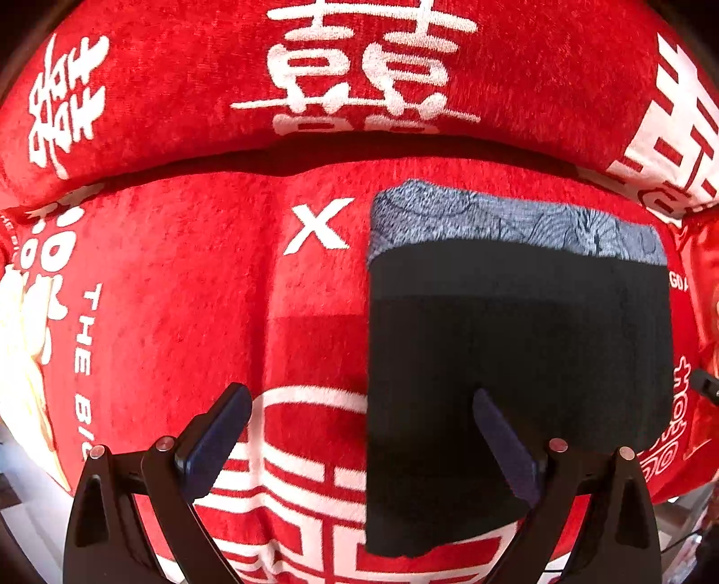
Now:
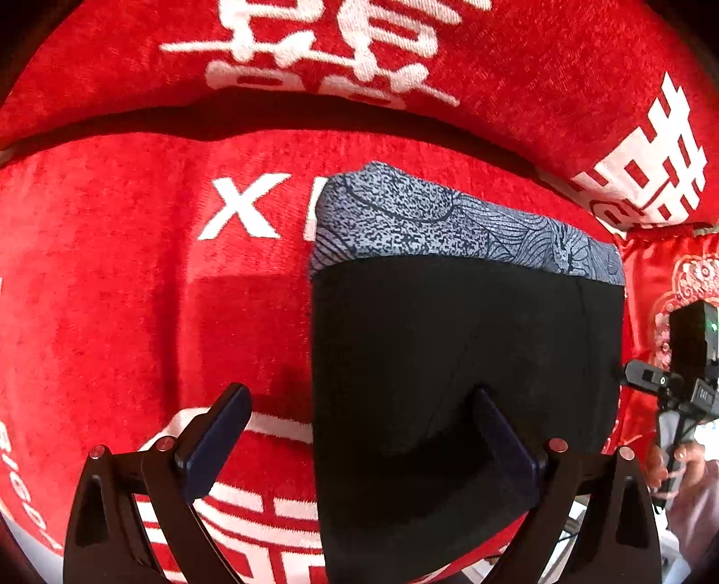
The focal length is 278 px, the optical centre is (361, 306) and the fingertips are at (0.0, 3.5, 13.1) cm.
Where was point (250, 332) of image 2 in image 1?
[326, 323]
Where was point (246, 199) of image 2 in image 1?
[321, 220]
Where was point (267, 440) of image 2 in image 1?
[335, 413]
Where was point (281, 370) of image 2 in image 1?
[350, 352]
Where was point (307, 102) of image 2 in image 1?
[361, 139]
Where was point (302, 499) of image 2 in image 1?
[360, 469]
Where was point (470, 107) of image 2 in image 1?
[491, 121]
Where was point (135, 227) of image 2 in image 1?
[229, 245]
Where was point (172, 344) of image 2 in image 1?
[261, 335]
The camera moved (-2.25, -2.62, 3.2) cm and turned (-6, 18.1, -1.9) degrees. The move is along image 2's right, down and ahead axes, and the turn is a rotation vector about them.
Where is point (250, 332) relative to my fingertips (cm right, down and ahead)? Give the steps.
In image 1: (326, 323)
Lens distortion: small
Corrected for the turn = (326, 323) rotated by (6, -18.1, 1.9) degrees = (230, 291)
Parallax in y = 291 - 332 = -41 px
Pixels from centre = 291 - 306 = -15 px
Depth = (focal length × move down - pixels from centre × move ahead) / parallax = (278 × (-2.62) - (-15) × 3.2) / (-41) = (-728.36 - (-48)) / (-41) = -680.36 / (-41) = 16.6 cm
Right of the camera ≈ -7.1 cm
Down from the camera ≈ 1.7 cm
Offset = (right, down, depth) - fingertips = (-7.1, 1.7, 16.6) - (0.0, 3.5, 13.1) = (-7.1, -1.8, 3.5) cm
Between the fingers? no
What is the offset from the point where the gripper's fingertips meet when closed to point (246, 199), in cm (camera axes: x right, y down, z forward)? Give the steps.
In image 1: (321, 220)
Lens distortion: too large to triangulate
Depth by eye ≈ 16.9 cm
Right of the camera ≈ -7.9 cm
Down from the camera ≈ -7.3 cm
Offset = (right, down, depth) - fingertips = (-7.9, -7.3, 16.9) - (0.0, 3.5, 13.1) = (-7.9, -10.8, 3.8) cm
Between the fingers? no
